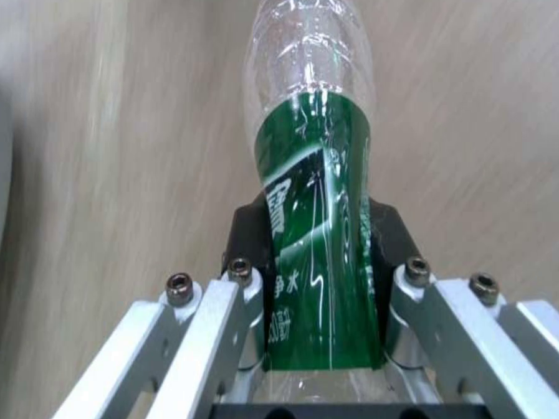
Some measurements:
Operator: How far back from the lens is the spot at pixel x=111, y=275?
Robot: 23.1 centimetres
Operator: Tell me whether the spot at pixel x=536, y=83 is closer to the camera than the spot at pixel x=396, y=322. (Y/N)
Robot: N
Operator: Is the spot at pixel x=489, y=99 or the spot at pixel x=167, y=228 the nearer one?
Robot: the spot at pixel x=489, y=99
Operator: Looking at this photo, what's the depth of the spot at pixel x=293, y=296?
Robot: 9.0 centimetres
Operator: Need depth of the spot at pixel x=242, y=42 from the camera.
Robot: 27.8 centimetres
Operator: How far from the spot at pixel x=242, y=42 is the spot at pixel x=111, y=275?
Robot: 18.5 centimetres
